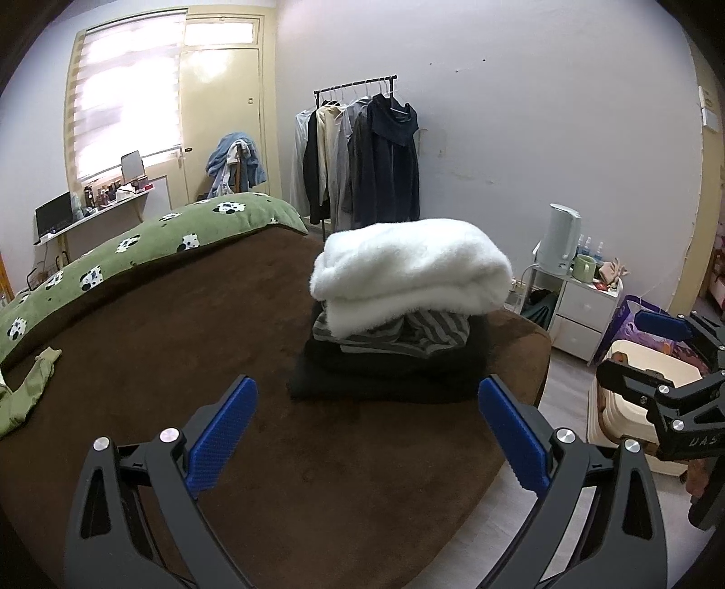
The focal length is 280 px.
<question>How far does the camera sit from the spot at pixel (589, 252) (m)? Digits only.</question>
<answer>1.065</answer>
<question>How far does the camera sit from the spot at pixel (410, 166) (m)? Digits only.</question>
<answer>1.500</answer>
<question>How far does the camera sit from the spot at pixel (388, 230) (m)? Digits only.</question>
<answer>0.342</answer>
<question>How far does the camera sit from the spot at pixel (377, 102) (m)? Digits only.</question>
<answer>1.172</answer>
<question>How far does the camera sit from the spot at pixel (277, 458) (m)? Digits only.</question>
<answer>0.285</answer>
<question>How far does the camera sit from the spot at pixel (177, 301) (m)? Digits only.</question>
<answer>0.616</answer>
